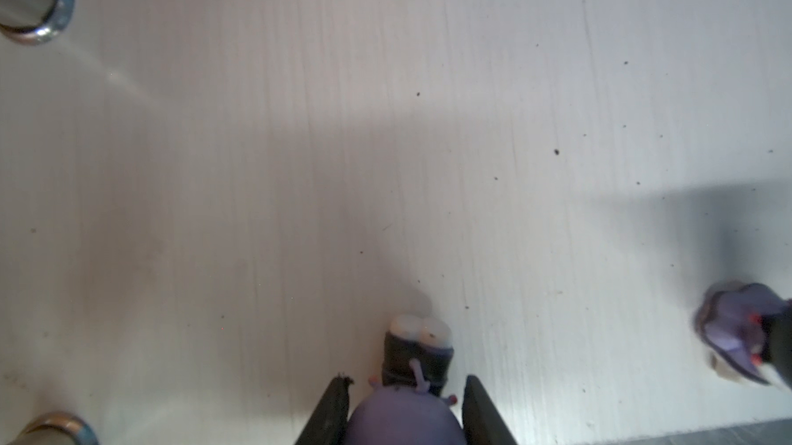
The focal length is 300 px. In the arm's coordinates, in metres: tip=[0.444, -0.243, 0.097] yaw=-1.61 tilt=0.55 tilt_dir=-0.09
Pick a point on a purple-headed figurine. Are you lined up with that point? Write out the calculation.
Purple-headed figurine: at (404, 433)
Spot straight below the gripper: (402, 396)
Gap right in the picture ≈ 0.000 m
Gap up in the picture ≈ 0.004 m
Picture right, in the arm's axes = (cos(yaw), sin(yaw)) = (cos(-1.61), sin(-1.61)) = (-0.039, -0.999)
Picture up, in the arm's axes = (-sin(yaw), cos(yaw)) = (0.999, -0.039)
Move = gap right * picture right + gap up * picture up = 0.000 * (-0.039, -0.999) + 0.004 * (0.999, -0.039) = (0.004, 0.000) m
New position = tip + move = (0.444, -0.243) + (0.004, 0.000) = (0.448, -0.243) m
Length of the move = sqrt(0.004^2 + 0.000^2) = 0.004 m
Lined up (within 0.02 m)? 0.004 < 0.02, so yes
